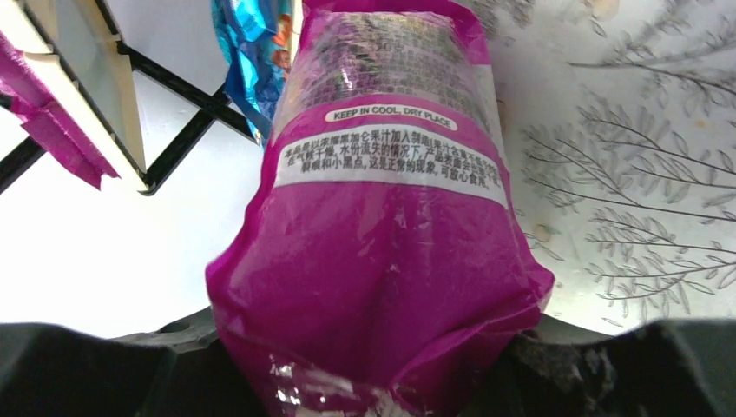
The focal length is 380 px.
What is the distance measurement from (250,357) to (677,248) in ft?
0.41

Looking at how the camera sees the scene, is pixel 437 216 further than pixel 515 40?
No

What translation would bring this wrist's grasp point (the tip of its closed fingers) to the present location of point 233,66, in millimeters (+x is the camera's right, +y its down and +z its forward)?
(-136, -163, 221)

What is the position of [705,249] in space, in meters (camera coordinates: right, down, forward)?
(0.096, 0.011, 0.106)

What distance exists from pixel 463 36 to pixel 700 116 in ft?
0.24

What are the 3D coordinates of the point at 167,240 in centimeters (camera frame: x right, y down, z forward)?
(-29.0, 3.9, 53.1)

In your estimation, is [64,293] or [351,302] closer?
[351,302]

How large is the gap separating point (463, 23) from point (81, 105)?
34.3 centimetres

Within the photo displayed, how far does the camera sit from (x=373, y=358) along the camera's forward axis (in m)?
0.07

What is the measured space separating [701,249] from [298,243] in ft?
0.38

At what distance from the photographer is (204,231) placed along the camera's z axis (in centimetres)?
54.2

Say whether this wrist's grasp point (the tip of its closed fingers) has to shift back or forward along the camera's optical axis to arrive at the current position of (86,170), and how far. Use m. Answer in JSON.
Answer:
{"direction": "forward", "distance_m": 0.283}

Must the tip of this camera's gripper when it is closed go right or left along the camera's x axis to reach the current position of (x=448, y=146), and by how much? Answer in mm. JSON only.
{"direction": "right", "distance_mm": 18}

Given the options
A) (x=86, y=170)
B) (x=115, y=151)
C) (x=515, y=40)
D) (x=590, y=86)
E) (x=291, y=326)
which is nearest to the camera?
(x=291, y=326)

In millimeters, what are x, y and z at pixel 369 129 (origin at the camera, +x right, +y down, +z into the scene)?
(-1, -18, 82)

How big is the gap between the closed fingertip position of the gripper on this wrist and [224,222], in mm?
459

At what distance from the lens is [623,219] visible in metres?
0.13

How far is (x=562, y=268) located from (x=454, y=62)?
0.10 meters

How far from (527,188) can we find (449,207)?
102 millimetres

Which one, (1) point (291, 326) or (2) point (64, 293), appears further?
(2) point (64, 293)

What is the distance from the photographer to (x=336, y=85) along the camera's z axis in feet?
0.32

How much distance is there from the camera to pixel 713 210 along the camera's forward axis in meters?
0.10

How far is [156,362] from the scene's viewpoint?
0.04 m

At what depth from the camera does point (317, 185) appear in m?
0.08

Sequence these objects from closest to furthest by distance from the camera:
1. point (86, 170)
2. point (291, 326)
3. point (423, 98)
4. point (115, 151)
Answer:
point (291, 326) < point (423, 98) < point (115, 151) < point (86, 170)

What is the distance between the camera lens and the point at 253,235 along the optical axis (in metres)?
0.07

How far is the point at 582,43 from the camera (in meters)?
0.12
